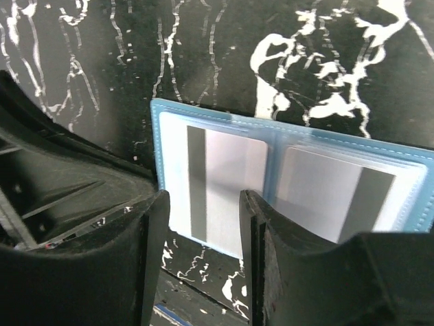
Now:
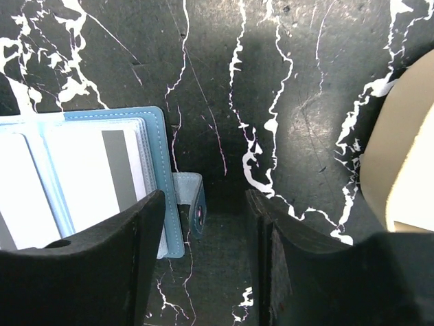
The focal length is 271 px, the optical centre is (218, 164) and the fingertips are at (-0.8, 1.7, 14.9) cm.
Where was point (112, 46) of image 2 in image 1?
[423, 68]
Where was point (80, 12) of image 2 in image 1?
[399, 16]
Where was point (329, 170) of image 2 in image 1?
out of view
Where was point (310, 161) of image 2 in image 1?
out of view
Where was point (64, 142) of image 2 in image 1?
[298, 163]
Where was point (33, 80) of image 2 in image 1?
[287, 86]
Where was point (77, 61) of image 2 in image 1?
[359, 77]
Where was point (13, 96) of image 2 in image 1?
[255, 97]
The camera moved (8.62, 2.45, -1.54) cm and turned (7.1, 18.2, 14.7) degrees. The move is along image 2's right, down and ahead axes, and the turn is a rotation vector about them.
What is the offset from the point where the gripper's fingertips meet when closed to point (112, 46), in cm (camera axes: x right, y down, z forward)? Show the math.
Match in image 1: (423, 68)
Lens distortion: small
Corrected for the turn = (423, 68) rotated by (-7.1, -18.2, -14.7) degrees = (286, 85)
Disparity in x = 286 − 112 = 174 px
Pixels from centre = 286 − 218 = 68 px
Depth = (focal length × move right − pixels from centre × move ahead) / disparity = (271 × 8.62 − 68 × (-1.54)) / 174 = (2336.02 − (-104.72)) / 174 = 2440.74 / 174 = 14.0 cm
Right of the camera = (x − centre x) × depth / focal length = (112 − 218) × 14.0 / 271 = -5.5 cm
Down from the camera = (y − centre y) × depth / focal length = (46 − 164) × 14.0 / 271 = -6.1 cm
From the fingertips = (right, down, depth) − fingertips = (-5.5, -6.1, 14.0) − (-0.8, 1.7, 14.9) = (-4.7, -7.8, -0.9) cm
If I closed now, would that point be between the fingertips? no
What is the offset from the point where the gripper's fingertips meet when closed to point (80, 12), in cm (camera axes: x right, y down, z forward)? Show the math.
Match in image 1: (399, 16)
Lens distortion: small
Corrected for the turn = (399, 16) rotated by (-7.1, -18.2, -14.7) degrees = (257, 47)
Disparity in x = 257 − 80 = 177 px
Pixels from centre = 257 − 218 = 39 px
Depth = (focal length × move right − pixels from centre × move ahead) / disparity = (271 × 8.62 − 39 × (-1.54)) / 177 = (2336.02 − (-60.06)) / 177 = 2396.08 / 177 = 13.5 cm
Right of the camera = (x − centre x) × depth / focal length = (80 − 218) × 13.5 / 271 = -6.9 cm
Down from the camera = (y − centre y) × depth / focal length = (12 − 164) × 13.5 / 271 = -7.6 cm
From the fingertips = (right, down, depth) − fingertips = (-6.9, -7.6, 13.5) − (-0.8, 1.7, 14.9) = (-6.1, -9.3, -1.4) cm
If I closed now, would that point be between the fingertips? no
